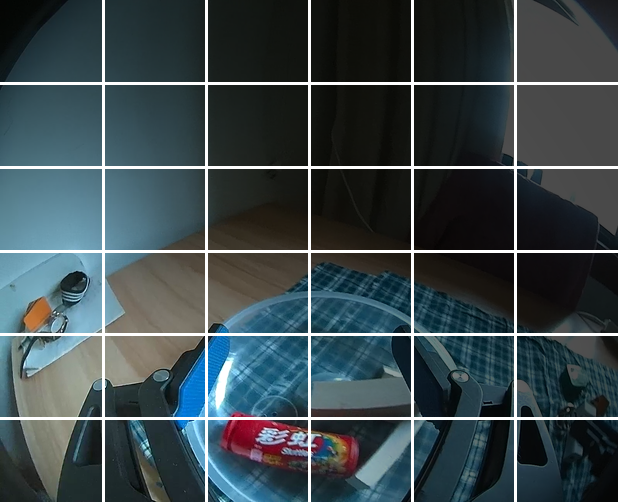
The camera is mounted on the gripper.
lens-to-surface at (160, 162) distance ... 32.6 centimeters
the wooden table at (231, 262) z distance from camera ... 34.5 centimeters
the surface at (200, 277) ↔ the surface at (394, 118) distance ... 61.5 centimeters
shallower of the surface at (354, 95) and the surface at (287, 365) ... the surface at (287, 365)
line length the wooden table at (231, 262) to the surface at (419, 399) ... 32.0 centimeters
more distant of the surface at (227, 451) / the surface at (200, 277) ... the surface at (200, 277)
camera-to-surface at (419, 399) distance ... 7.2 centimeters
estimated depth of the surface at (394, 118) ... 54.2 centimeters
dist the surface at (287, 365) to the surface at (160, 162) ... 37.7 centimeters
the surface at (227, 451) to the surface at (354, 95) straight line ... 74.0 centimeters
